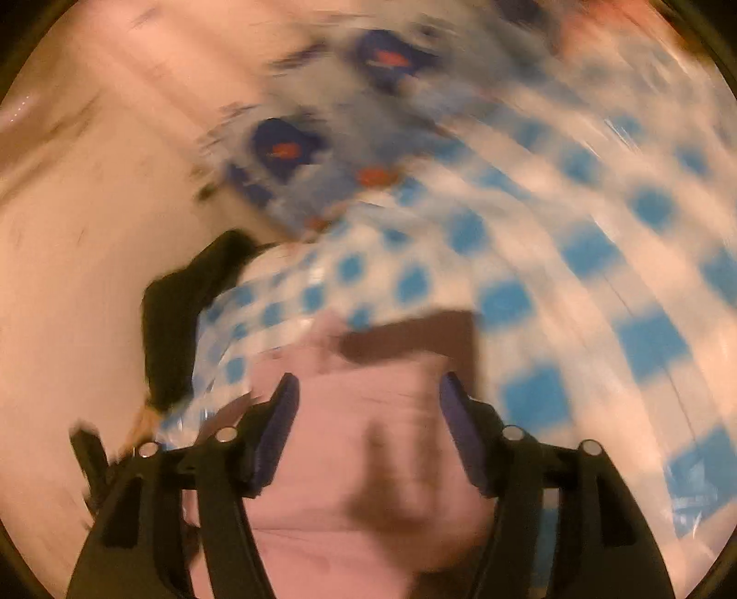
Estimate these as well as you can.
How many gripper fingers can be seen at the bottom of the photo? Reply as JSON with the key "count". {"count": 2}
What is the distance between the camera and the pink cloth @ (368, 414)? The depth is 25.4 cm.
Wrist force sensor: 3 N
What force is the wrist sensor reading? The wrist force sensor reads 3 N.
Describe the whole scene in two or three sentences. A gripper is positioned over a piece of pink fabric lying on a blue and white checked cover. A black item lies to the left, and blurry blue and grey shapes with dark blue and orange patches are near the top. The picture is blurred, and a pale surface fills the left side.
Tell me: the spot at pixel (433, 252) or the spot at pixel (242, 167), which is nearer the camera? Should be the spot at pixel (433, 252).
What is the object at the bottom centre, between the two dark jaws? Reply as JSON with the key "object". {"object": "pink cloth"}
